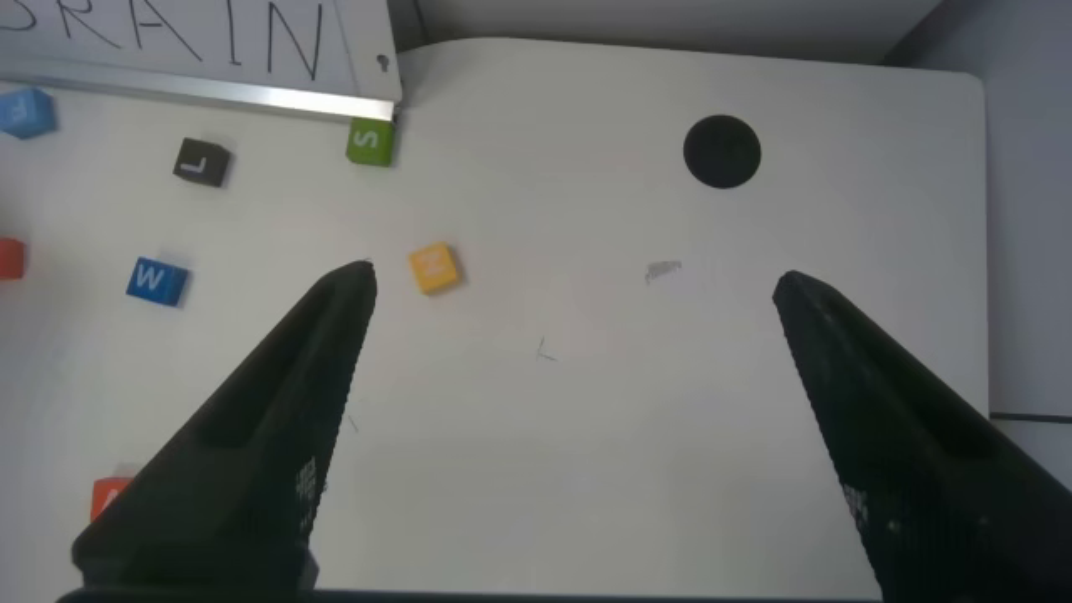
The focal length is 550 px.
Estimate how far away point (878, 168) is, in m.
0.413
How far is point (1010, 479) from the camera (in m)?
0.070
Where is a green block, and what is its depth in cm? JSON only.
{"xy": [371, 148], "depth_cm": 40.2}
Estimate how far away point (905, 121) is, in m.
0.417
